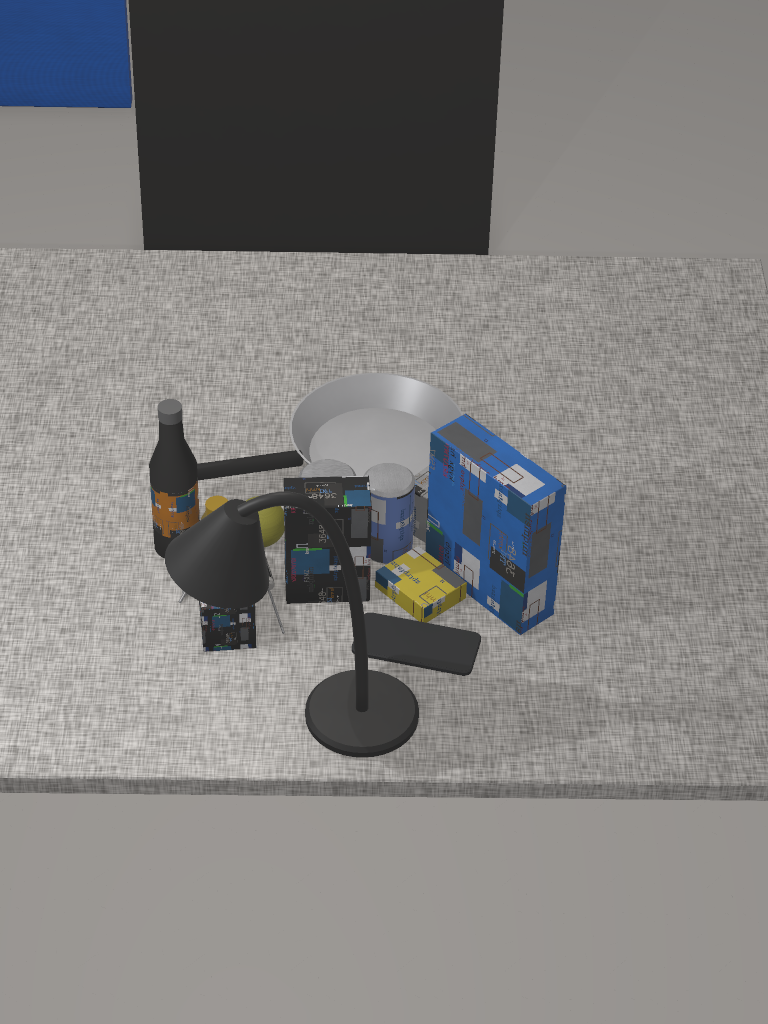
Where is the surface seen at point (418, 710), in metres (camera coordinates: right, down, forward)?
(0.041, 0.237, 2.651)

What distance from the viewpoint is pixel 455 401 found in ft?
10.213

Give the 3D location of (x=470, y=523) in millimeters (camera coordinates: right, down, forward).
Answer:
(107, 14, 2744)

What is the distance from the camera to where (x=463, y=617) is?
2791mm

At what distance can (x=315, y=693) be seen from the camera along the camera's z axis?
2.663 meters

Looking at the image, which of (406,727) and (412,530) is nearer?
(406,727)

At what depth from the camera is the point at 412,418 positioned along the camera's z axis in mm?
3077

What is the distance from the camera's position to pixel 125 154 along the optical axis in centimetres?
471.8

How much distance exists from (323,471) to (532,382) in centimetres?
45.1

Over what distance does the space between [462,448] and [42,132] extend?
2.353 m

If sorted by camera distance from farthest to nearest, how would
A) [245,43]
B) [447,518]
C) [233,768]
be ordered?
[245,43], [447,518], [233,768]

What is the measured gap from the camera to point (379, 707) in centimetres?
264.8

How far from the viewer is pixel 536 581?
8.940 ft

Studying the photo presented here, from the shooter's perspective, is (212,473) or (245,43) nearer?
(212,473)

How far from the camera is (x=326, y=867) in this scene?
3290mm

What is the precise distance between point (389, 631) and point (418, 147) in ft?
5.709

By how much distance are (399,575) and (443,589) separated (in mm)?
60
